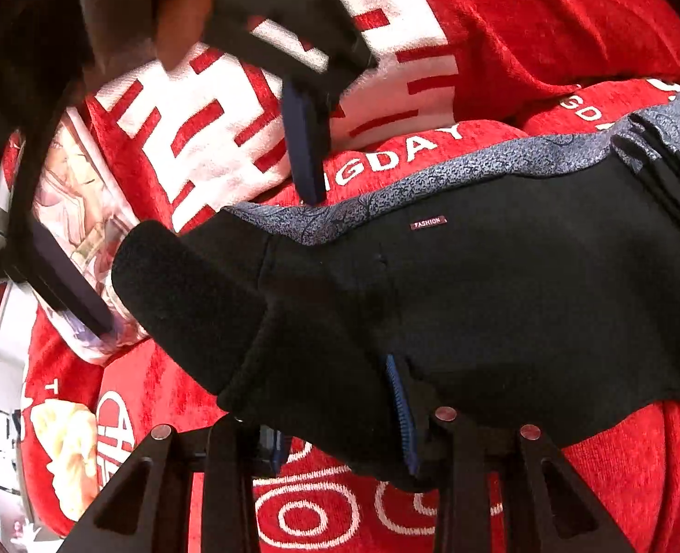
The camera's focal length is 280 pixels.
The distance between the camera and the spot at 277,455 comes out to 67 mm.
The range from the camera to the blue-grey patterned waistband at 435,174 is 167 mm.
The 3D distance between the blue-grey patterned waistband at 435,174 and the spot at 373,179 comes to 83 mm.
Looking through the camera, the spot at 523,304 is about 113 mm away.
The distance separating the spot at 523,304 and the spot at 277,455 is roughly 119 mm.
Seen from the camera, the spot at 248,383 lies at a depth of 61 mm.
Measured in 3D, the distance from the spot at 480,376 to the spot at 248,383 is 95 mm.
The range from the camera to the spot at 521,421 is 89 mm.
